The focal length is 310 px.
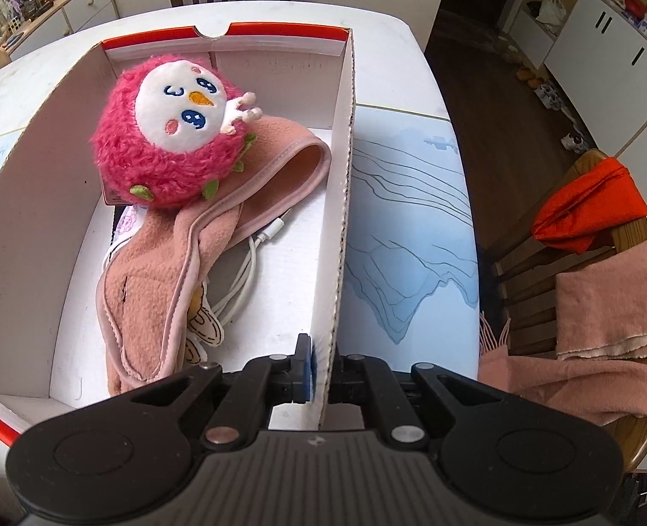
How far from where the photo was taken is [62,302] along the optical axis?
0.613 feet

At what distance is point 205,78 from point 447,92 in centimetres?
171.4

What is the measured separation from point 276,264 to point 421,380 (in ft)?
0.503

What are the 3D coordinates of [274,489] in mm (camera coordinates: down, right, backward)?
(36, -8, -41)

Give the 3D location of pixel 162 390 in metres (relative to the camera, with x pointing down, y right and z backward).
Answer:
(0.033, -0.041, -0.068)

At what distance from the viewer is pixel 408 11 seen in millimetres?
894

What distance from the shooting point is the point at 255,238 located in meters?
0.220

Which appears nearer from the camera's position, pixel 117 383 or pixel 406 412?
pixel 406 412

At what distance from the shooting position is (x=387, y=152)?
0.265 meters

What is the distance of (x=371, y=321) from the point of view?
20.8cm

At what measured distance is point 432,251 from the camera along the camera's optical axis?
23.2cm

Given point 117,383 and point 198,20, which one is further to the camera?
point 198,20

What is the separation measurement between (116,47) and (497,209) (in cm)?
133.6

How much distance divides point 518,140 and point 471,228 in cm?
158.1

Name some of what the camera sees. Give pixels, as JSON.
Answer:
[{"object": "red box", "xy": [339, 204]}]

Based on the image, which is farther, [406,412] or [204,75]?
[204,75]

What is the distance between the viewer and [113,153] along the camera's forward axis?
0.432ft

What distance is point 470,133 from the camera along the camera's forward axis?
1.327 meters
